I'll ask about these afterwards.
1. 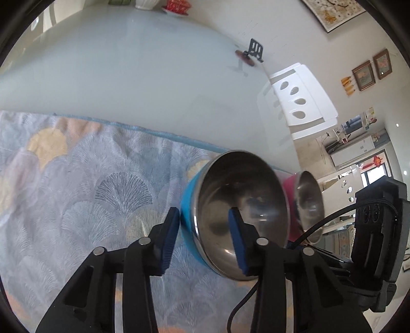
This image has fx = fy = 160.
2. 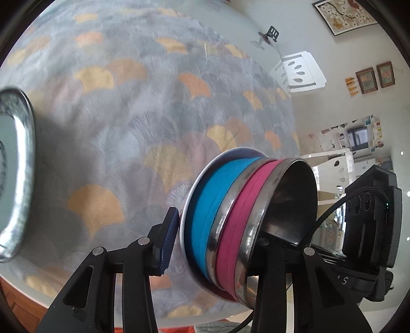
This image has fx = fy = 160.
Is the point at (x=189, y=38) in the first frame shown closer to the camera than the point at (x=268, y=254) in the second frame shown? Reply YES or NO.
NO.
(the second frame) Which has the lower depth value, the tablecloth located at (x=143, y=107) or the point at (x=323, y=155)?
The tablecloth located at (x=143, y=107).
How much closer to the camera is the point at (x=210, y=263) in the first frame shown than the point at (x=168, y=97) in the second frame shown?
9.1 cm.
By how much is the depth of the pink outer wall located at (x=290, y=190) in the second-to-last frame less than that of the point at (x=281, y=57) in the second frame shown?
48.9 cm.
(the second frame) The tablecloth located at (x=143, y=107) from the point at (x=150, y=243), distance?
14.8 cm.
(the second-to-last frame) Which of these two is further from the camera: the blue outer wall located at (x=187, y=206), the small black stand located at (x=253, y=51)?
The small black stand.
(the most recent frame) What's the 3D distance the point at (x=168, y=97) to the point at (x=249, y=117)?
15.8 cm.
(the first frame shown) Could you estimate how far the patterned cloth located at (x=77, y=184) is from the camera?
11.0 cm.
